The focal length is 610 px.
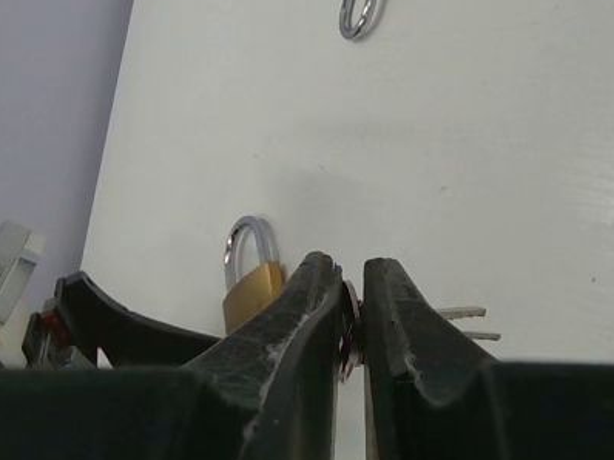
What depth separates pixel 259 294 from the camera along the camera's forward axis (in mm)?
397

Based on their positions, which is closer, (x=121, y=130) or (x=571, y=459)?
(x=571, y=459)

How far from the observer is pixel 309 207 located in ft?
1.26

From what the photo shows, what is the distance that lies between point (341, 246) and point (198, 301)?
192 millimetres

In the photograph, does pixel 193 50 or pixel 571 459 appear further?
pixel 193 50

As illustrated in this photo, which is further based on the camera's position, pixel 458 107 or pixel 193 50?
pixel 193 50

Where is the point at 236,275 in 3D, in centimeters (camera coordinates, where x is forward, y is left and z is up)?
(45.3, 5.0, -3.3)

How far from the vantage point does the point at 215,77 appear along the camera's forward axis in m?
0.54

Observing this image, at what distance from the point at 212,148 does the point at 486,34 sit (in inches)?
11.71

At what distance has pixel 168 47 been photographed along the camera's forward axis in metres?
0.65

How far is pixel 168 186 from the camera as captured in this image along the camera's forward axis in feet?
1.95

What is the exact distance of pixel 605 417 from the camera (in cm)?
3.2

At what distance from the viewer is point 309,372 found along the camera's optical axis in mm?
81

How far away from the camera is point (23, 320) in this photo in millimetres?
329

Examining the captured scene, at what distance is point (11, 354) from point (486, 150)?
0.25 m

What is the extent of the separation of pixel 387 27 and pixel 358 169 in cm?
8.4

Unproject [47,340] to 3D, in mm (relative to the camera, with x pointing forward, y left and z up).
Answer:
(342, 139, -59)

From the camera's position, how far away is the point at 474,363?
81 mm

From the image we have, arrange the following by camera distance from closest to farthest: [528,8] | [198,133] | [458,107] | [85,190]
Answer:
[528,8] → [458,107] → [198,133] → [85,190]

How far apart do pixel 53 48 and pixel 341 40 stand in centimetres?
54.0

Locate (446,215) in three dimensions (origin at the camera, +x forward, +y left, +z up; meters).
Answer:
(0.286, -0.067, 0.007)

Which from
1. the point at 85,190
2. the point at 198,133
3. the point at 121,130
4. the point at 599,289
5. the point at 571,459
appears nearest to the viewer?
the point at 571,459

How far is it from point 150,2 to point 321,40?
412 millimetres
